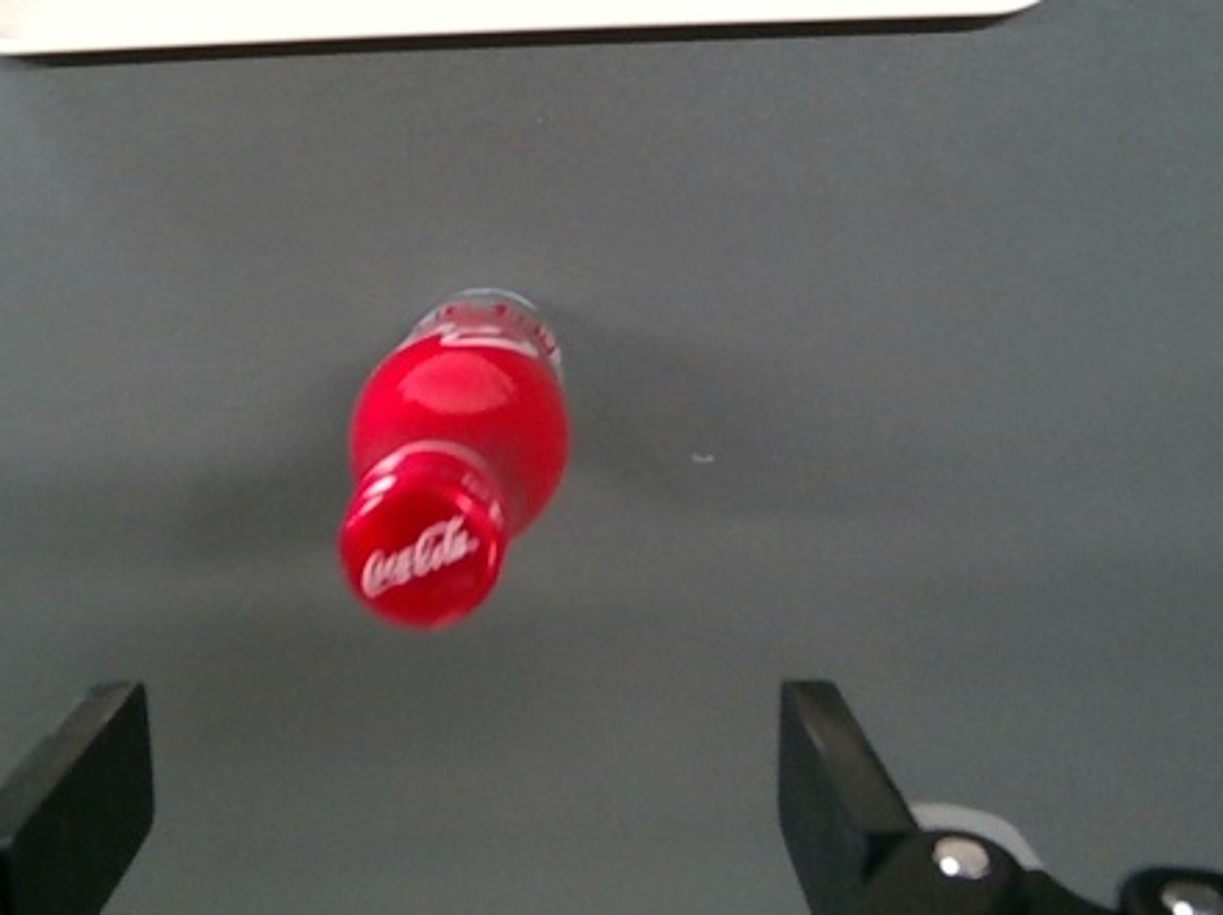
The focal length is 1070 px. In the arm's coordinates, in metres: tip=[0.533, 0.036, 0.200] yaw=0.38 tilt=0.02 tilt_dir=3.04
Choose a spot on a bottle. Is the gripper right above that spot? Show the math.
Bottle: at (461, 422)
Where the gripper would land: (467, 622)
Offset right in the picture ≈ -0.003 m
Offset up in the picture ≈ 0.028 m
Picture right, in the arm's axes = (cos(yaw), sin(yaw)) = (cos(0.38), sin(0.38)) = (0.929, 0.371)
Picture up, in the arm's axes = (-sin(yaw), cos(yaw)) = (-0.371, 0.929)
Move = offset right × picture right + offset up × picture up = -0.003 × (0.929, 0.371) + 0.028 × (-0.371, 0.929) = (-0.013, 0.025) m
Goal = tip + move = (0.533, 0.036) + (-0.013, 0.025) = (0.520, 0.061) m
Length of the move = √((-0.013)² + 0.025²) = 0.028 m
Lined up (within 0.02 m)? 0.028 ≥ 0.02, so no
